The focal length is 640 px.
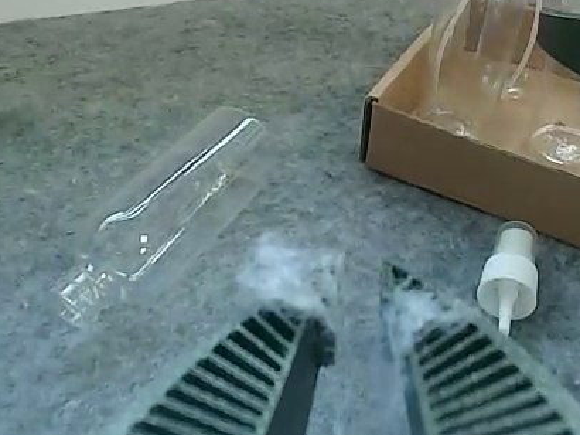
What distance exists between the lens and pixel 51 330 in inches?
9.87

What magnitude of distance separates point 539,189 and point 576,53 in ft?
0.200

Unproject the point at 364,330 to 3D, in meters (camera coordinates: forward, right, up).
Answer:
(0.254, 0.029, -0.045)

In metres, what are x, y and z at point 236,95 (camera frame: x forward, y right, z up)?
(0.370, -0.031, 0.070)

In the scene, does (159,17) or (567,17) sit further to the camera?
(159,17)

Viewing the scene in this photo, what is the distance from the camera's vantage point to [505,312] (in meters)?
0.252

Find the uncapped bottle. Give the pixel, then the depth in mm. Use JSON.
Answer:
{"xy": [163, 211], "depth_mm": 299}

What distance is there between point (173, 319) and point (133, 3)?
272mm

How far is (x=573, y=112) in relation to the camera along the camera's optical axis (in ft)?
1.199

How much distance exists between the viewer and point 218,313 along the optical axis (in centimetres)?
25.8

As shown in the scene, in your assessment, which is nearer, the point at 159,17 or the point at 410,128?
the point at 410,128

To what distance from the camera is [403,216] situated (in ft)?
0.988

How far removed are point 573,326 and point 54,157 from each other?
25.0cm

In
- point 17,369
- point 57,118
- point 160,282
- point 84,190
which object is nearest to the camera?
point 17,369

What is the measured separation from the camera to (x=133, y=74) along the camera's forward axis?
382 mm

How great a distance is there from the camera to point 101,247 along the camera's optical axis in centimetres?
28.2

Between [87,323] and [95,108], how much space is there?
5.69 inches

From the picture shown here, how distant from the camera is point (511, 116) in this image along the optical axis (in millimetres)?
362
